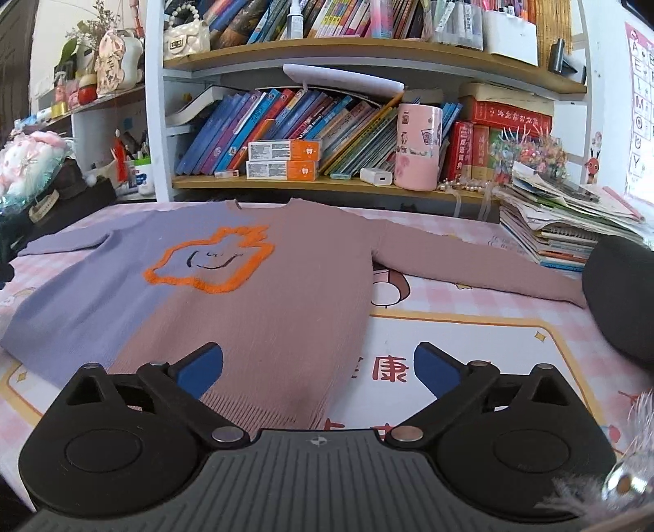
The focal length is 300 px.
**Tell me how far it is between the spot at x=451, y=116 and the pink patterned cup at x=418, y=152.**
0.14 m

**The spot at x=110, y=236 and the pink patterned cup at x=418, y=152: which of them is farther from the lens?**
The pink patterned cup at x=418, y=152

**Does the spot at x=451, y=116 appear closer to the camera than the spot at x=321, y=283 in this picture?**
No

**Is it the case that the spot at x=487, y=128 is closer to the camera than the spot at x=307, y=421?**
No

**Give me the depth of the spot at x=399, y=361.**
0.22 m

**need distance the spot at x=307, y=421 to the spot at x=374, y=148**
0.57 m

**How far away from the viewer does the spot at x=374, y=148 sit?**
0.59 m

